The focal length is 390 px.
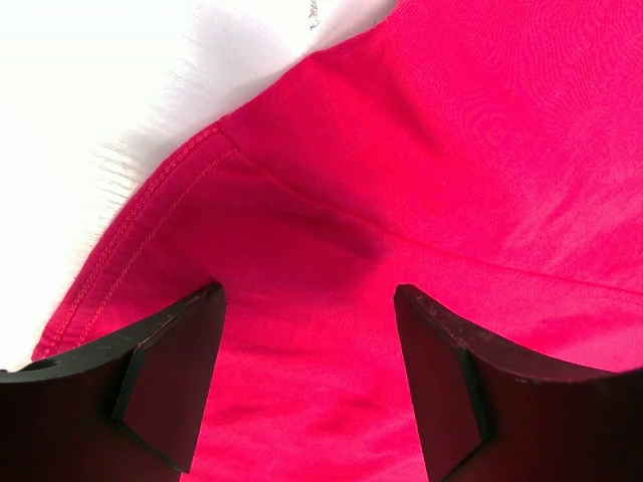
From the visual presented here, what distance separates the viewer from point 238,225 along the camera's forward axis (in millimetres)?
139

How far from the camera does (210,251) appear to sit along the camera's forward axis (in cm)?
14.1

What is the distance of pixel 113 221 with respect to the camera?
130 millimetres

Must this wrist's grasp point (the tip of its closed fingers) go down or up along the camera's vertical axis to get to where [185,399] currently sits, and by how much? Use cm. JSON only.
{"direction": "down", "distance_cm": 3.2}

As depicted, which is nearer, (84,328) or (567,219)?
(84,328)

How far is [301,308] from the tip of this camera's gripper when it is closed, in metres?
0.016

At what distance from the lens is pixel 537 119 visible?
146 mm

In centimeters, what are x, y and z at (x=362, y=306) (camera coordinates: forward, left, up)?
(16.9, -1.6, -2.6)

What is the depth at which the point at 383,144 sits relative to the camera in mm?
137

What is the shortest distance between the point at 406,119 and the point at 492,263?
0.260 ft

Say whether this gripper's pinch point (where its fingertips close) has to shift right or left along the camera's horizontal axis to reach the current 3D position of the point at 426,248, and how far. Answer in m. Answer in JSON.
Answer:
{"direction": "right", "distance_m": 0.048}

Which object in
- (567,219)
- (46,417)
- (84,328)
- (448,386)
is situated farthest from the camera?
(567,219)

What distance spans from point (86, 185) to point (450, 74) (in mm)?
123

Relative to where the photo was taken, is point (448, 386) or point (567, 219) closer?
point (448, 386)

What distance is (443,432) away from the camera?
10.4 centimetres

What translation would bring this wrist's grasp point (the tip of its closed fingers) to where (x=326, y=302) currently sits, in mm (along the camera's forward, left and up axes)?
(14, -7, -7)

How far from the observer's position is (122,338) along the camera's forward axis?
0.094 m

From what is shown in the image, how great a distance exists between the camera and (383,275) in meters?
0.163

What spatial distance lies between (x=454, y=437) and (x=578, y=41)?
13.7 cm

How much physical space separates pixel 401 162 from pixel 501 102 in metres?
0.042

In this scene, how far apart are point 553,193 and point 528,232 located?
0.74 inches

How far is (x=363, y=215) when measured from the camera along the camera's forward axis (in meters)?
0.148

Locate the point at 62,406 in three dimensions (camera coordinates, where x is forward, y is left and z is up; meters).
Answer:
(0.066, 0.045, -0.027)

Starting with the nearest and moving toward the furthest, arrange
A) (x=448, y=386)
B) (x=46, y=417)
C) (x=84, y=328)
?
(x=46, y=417)
(x=448, y=386)
(x=84, y=328)

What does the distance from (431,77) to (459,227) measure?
0.060 m

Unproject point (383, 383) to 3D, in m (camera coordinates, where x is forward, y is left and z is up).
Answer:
(0.193, -0.029, -0.067)

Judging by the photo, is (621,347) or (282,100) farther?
(621,347)
